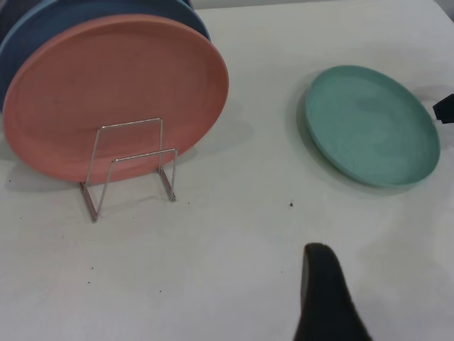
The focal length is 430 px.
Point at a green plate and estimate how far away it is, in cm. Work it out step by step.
Position in the image: (369, 124)
Edges: (318, 75), (422, 179)
Size in pixels = √((422 - 318)² + (179 - 75)²) = 147 px
Actual size ≈ 19.5 cm
Distance = focal length · actual size / size in pixels = 430 · 19.5 / 147 = 57.0 cm
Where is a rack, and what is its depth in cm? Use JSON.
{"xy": [144, 155], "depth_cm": 46.0}
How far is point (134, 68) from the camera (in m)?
0.386
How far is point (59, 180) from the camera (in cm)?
45.1
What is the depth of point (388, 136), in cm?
60.3
